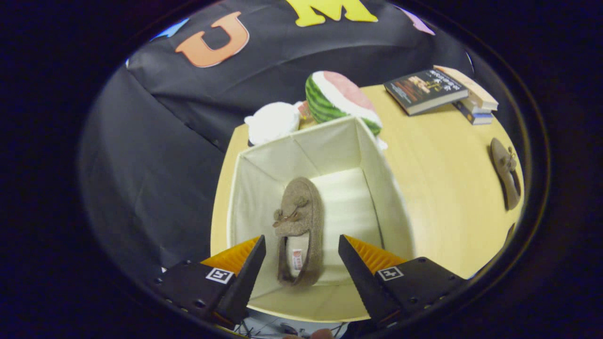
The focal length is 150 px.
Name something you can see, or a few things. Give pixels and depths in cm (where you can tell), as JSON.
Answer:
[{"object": "tabletop", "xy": [438, 164]}, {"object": "watermelon toy", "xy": [336, 101], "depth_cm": 27.6}, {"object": "open storage box", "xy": [393, 207]}]

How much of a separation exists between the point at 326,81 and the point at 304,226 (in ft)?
1.157

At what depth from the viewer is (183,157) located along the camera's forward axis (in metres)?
0.572

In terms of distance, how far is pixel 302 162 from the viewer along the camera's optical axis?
0.897ft

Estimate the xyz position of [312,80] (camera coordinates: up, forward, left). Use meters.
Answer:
(0.273, 0.327, -0.017)

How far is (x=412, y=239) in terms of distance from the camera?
0.314 ft

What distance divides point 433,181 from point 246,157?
1.222 feet

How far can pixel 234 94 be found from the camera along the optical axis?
1.767 feet

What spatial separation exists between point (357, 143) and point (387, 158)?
0.405 feet

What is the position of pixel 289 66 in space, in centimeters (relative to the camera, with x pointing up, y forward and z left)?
(48.8, 45.9, 6.8)

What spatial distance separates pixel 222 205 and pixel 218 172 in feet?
1.470

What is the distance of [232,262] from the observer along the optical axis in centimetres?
8.1

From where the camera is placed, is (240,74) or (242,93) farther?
(242,93)

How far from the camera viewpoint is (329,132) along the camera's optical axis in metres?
0.213

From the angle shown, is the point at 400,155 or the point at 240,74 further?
the point at 240,74

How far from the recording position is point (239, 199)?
0.190 m

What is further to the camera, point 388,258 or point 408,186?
point 408,186

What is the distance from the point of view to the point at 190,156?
60.9cm
